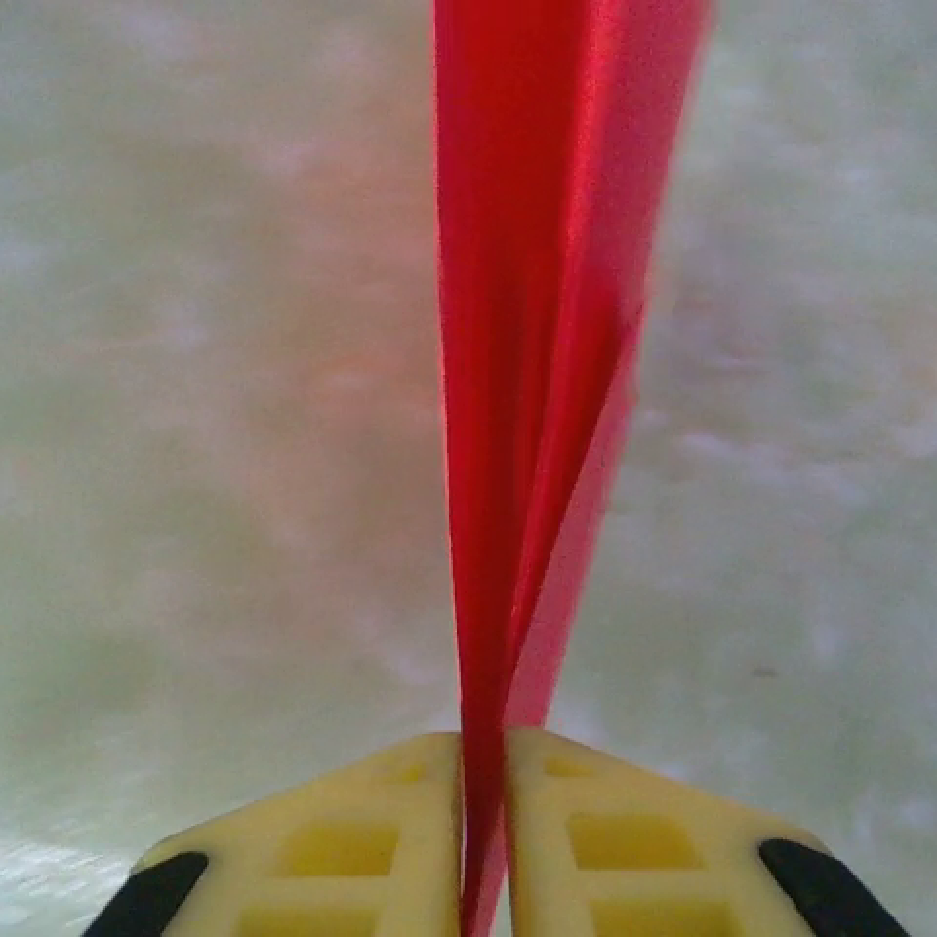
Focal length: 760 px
the paper plane at (553, 334) fingertip range = 4.4 inches
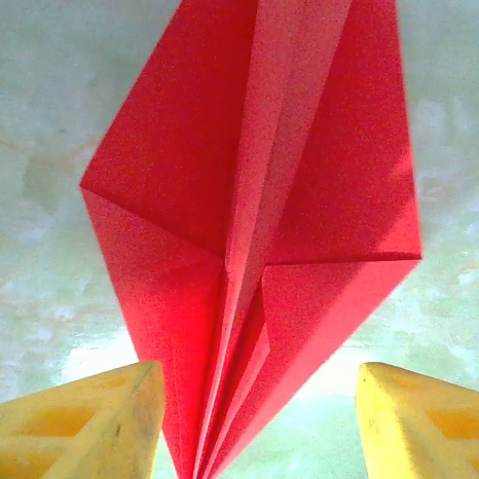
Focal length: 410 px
the paper plane at (255, 190) fingertip range = 1.9 inches
